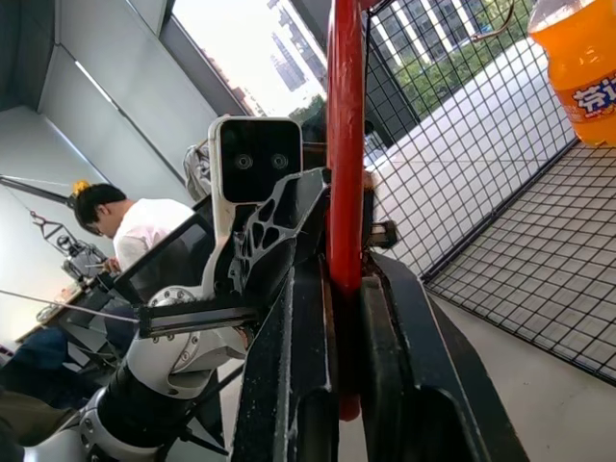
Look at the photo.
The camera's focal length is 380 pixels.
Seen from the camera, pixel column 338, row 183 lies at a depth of 2.8 inches.
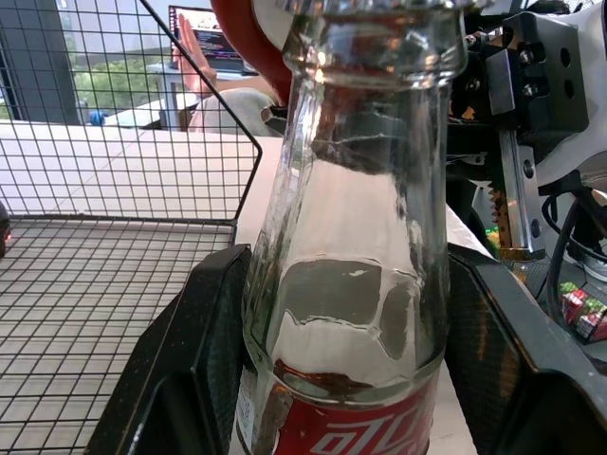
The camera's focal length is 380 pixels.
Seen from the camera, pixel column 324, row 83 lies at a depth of 2.7 inches.
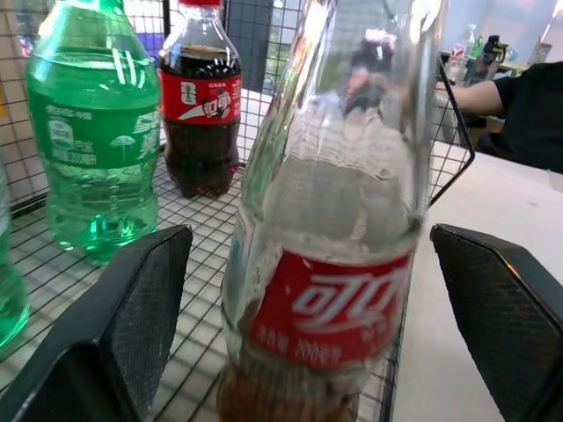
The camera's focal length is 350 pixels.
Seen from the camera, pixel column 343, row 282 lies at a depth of 3.1 inches.
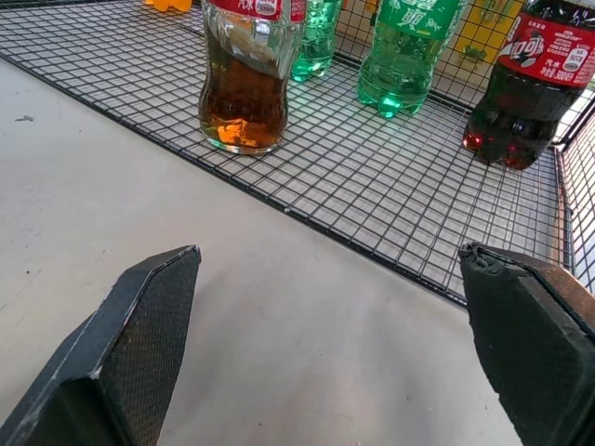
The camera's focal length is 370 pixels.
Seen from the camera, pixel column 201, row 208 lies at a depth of 7.1 inches.
